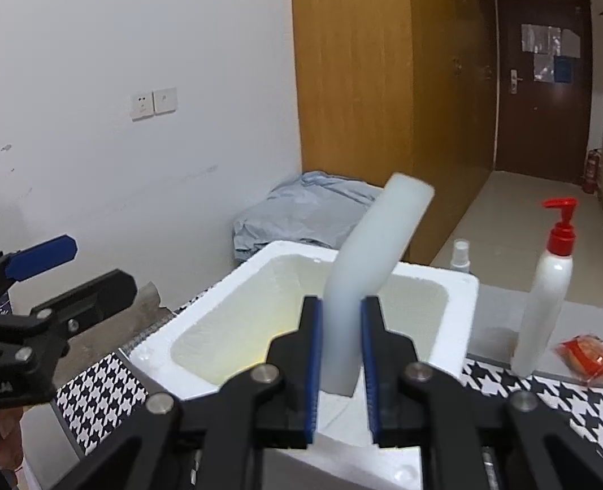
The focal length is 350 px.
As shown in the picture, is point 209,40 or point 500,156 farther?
point 500,156

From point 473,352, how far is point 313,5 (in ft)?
5.008

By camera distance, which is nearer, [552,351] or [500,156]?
[552,351]

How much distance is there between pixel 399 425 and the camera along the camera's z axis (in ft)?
0.219

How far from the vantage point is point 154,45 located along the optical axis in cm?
95.3

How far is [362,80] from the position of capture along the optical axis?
4.354 feet

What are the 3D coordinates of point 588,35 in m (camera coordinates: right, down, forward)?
(2.751, -2.005, 2.011)

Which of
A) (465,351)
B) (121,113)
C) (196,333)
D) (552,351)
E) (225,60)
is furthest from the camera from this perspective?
(225,60)

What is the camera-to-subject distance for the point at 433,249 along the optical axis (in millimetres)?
1877

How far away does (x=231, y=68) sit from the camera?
122.5 centimetres

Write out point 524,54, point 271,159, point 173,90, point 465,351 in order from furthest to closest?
point 524,54, point 271,159, point 173,90, point 465,351

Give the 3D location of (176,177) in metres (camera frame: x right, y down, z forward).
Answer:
(-0.460, -0.236, 1.193)

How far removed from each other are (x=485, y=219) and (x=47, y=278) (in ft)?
8.607

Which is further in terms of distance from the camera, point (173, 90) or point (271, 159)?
point (271, 159)

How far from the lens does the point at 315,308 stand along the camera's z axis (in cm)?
11.6

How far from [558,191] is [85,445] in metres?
3.645

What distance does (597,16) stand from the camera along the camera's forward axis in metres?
1.838

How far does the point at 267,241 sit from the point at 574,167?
3.340m

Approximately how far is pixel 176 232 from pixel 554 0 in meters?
3.832

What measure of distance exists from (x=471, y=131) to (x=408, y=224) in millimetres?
2456

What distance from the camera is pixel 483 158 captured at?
2750 millimetres

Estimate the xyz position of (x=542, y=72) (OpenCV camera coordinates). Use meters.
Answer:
(2.386, -1.713, 2.527)

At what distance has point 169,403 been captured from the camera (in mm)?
70
